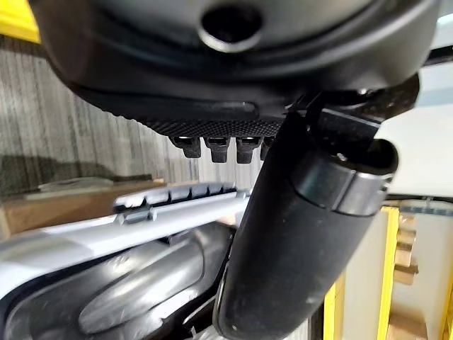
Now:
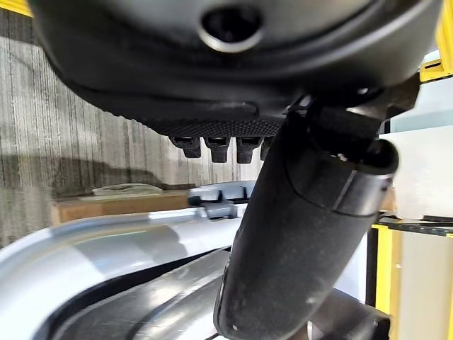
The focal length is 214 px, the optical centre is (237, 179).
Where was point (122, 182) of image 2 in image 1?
[72, 176]
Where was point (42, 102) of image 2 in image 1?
out of view
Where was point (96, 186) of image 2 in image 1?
[43, 182]
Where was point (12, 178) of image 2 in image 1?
out of view
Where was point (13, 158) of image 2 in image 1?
out of view
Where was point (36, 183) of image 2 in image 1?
out of view
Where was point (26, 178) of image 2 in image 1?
out of view
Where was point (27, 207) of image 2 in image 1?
out of view
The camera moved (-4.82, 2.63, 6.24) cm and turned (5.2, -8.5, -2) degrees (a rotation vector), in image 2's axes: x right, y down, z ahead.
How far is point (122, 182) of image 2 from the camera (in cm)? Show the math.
Same point in image 1: (72, 176)
Lens distortion: small
Without the rotation = (72, 176) rotated by (-5.2, 8.5, 2) degrees = (117, 190)
Disparity in y = 190 - 182 = 8 px, too small to triangulate
Depth by eye ≈ 60.2 cm
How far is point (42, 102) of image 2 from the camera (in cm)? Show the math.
Same point in image 1: out of view, so can't triangulate
Depth by eye ≈ 48.7 cm
